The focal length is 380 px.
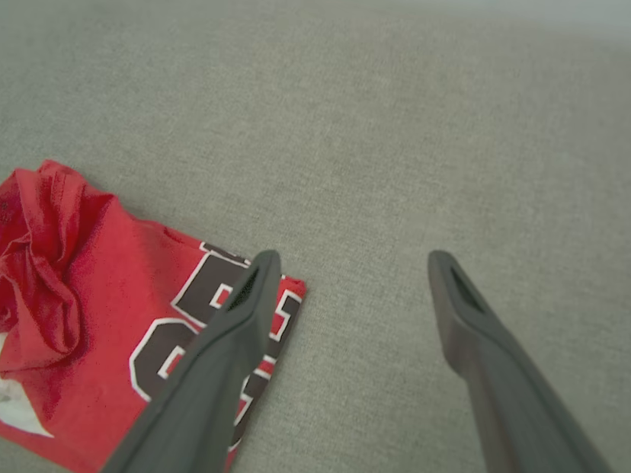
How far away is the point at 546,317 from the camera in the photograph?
0.700 ft

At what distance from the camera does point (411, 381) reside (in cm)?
21.2

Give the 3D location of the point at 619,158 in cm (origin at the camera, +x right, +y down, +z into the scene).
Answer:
(22.3, -5.8, 25.1)

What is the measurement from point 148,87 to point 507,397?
1.183 ft

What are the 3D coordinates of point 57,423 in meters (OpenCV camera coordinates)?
(-0.141, 0.102, 0.209)

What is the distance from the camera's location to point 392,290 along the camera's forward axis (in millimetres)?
232

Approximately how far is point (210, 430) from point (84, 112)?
0.349m

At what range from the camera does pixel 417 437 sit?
20.2cm

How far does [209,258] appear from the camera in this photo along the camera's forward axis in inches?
9.67

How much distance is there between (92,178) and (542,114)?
13.90 inches

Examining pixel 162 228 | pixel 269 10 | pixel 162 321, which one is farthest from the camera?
pixel 269 10

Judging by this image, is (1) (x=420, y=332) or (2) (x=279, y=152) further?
(2) (x=279, y=152)

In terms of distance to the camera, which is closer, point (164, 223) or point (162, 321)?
point (162, 321)

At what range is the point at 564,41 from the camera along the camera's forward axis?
0.314 metres

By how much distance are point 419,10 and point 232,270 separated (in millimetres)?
309

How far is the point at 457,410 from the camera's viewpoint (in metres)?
0.203

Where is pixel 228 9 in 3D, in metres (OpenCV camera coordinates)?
(-0.087, -0.229, 0.381)

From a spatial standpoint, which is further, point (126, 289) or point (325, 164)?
point (325, 164)

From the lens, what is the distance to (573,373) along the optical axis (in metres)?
0.201

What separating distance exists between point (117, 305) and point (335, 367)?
13.2 centimetres

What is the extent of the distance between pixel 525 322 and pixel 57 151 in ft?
1.222

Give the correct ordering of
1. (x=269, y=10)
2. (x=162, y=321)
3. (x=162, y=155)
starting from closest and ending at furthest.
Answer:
1. (x=162, y=321)
2. (x=162, y=155)
3. (x=269, y=10)

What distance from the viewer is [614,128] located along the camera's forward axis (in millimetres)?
264
